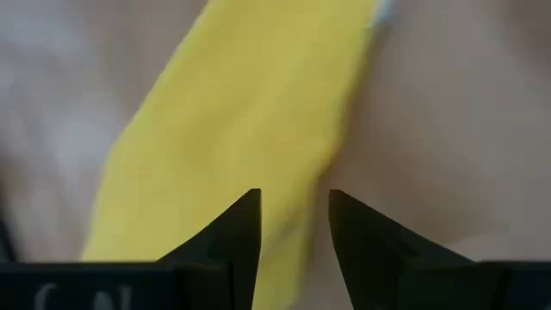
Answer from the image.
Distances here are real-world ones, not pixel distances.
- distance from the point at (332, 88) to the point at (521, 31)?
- About 9.3 cm.
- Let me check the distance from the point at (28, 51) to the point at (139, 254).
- About 23.3 cm.
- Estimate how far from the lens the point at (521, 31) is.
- About 13.5 cm.
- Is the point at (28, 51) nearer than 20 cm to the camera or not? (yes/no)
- No.
